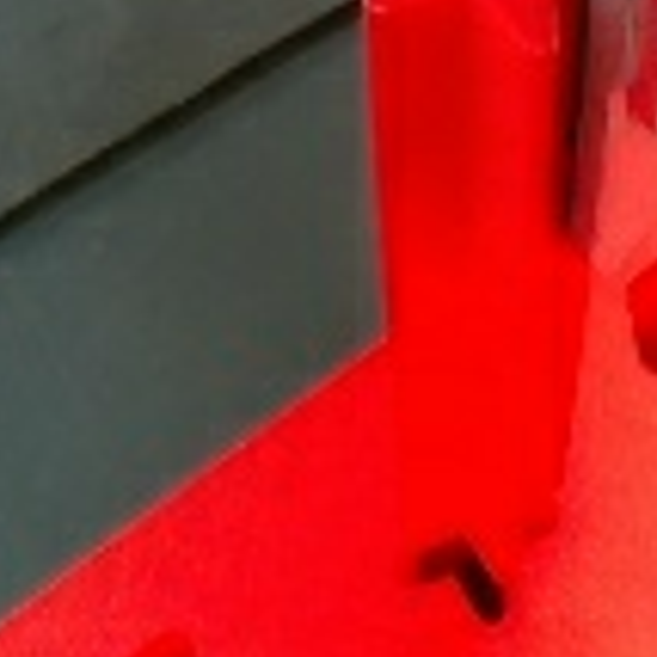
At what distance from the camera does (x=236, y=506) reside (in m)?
0.22

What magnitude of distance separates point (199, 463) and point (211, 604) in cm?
7.6

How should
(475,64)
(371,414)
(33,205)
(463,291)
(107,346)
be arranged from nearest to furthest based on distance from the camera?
(475,64), (463,291), (371,414), (107,346), (33,205)

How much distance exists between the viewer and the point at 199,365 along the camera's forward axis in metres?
0.30

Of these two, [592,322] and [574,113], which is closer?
[574,113]

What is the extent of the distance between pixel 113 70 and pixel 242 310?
78 mm

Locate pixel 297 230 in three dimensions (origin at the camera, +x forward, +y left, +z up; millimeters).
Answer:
(320, 9, 24)

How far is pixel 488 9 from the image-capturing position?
4.42 inches

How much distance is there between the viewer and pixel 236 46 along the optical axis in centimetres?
34.6

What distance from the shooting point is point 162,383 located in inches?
11.73

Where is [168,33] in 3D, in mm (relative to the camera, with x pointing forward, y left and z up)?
(338, 52, 75)

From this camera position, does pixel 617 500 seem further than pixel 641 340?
No

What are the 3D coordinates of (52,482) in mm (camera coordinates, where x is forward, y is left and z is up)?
(286, 76, -33)

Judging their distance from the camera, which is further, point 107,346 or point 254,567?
point 107,346

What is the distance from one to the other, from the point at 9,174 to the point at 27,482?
81 mm

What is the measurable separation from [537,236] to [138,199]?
0.22 meters

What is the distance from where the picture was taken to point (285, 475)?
8.73 inches

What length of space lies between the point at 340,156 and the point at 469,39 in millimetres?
218

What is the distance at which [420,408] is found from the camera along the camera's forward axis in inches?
6.31

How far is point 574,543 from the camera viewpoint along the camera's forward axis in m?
0.21

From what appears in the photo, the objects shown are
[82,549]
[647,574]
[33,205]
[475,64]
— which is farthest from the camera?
[33,205]

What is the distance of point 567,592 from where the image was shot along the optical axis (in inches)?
7.90

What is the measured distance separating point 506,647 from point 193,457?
0.12m
